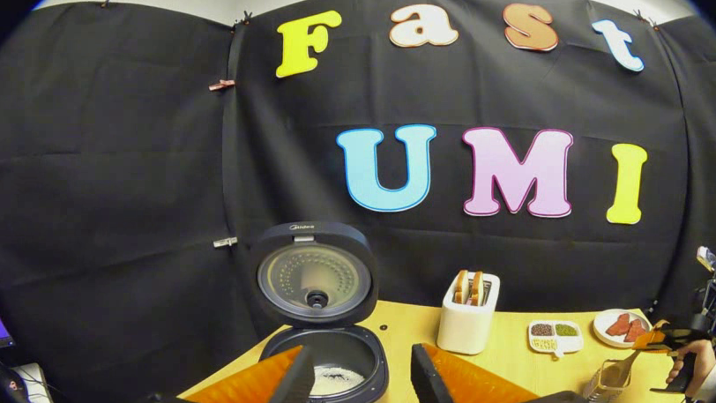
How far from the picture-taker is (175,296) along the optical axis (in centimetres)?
80.4

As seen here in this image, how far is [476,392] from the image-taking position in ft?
0.253

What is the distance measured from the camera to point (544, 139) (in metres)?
0.715

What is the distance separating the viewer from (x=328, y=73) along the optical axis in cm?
94.7

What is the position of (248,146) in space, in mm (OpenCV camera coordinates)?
(-457, -265, 1098)

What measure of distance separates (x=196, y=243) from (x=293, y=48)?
3.140 ft

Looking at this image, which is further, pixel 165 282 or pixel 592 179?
pixel 165 282

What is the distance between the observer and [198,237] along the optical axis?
95.2 cm

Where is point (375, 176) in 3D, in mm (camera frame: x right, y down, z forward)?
(57, -95, 942)

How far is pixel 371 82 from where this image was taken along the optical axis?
897 millimetres

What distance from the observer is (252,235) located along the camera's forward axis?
110.9cm

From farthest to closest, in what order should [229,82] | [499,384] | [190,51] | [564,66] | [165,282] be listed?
[229,82] > [190,51] > [165,282] > [564,66] > [499,384]

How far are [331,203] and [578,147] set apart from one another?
87.7 centimetres

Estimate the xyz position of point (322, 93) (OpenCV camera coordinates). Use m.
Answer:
(-0.132, -0.456, 0.967)

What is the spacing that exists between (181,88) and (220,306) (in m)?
1.014

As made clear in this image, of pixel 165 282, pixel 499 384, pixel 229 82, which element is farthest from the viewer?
pixel 229 82

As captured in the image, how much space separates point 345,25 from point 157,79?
747mm

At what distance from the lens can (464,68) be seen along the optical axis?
30.55 inches

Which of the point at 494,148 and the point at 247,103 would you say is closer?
the point at 494,148

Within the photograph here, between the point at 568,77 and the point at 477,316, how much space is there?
2.872 feet

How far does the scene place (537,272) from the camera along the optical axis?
30.02 inches

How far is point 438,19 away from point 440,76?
26.6cm
